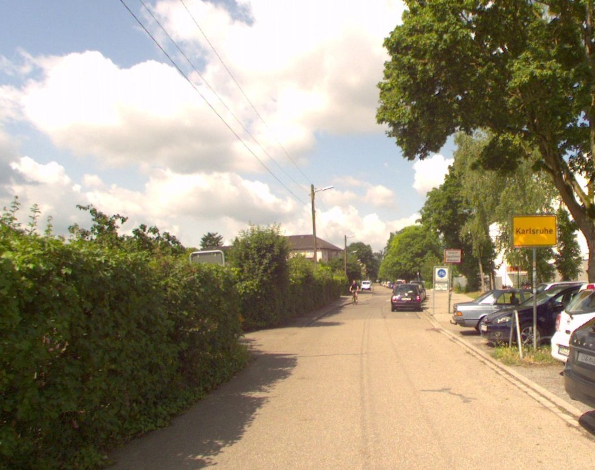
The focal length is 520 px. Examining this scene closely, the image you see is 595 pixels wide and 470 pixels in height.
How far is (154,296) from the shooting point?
6.13 metres

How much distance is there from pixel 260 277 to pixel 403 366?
9.61 m

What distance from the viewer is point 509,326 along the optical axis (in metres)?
11.4

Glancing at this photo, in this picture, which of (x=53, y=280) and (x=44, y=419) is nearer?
(x=44, y=419)

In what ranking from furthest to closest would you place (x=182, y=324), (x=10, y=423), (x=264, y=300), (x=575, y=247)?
(x=575, y=247) → (x=264, y=300) → (x=182, y=324) → (x=10, y=423)

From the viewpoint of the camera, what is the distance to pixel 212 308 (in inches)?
320

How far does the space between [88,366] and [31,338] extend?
0.92 meters

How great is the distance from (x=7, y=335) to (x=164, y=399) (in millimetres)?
2788

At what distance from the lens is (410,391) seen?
7116 mm

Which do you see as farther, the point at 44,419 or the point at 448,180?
the point at 448,180

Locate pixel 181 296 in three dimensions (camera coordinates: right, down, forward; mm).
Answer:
(-1469, 813, 7146)

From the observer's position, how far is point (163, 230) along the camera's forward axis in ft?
43.7

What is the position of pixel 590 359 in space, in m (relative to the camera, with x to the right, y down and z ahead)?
(2.77, 1.16, 4.53)

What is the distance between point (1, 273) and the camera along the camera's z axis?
12.7 ft

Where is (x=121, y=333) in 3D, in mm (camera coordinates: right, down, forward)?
(-1670, 968, 5363)

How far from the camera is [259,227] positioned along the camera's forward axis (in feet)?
61.7

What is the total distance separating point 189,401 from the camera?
679 cm

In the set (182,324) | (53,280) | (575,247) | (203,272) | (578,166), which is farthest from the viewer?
(575,247)

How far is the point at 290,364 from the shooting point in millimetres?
9965

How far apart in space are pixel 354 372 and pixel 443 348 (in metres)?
4.10

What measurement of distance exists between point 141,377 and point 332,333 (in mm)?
10906

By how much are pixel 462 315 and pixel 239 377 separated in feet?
27.5

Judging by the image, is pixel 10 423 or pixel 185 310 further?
pixel 185 310
